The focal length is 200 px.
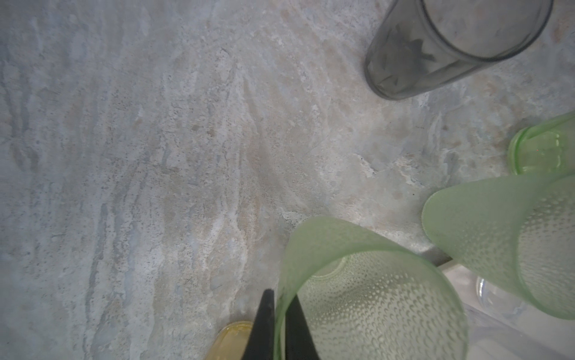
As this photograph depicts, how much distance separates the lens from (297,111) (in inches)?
6.92

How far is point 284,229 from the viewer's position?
0.582ft

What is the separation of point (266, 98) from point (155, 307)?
0.193 meters

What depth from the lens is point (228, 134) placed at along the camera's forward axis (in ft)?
0.568

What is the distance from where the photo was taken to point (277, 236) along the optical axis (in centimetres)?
17.7

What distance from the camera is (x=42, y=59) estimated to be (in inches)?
6.46

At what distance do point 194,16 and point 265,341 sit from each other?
218 mm

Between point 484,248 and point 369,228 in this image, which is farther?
point 369,228

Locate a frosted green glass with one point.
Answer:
(373, 296)

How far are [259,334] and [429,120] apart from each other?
0.679 feet

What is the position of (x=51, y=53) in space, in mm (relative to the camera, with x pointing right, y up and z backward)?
(-189, 99, -164)

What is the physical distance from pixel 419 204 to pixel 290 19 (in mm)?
191

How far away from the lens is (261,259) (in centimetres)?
17.7

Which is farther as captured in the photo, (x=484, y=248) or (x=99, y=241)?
(x=99, y=241)

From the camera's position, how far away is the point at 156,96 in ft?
0.556

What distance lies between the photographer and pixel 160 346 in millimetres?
174

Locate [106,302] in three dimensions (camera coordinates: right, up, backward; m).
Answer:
(-0.150, -0.093, -0.171)
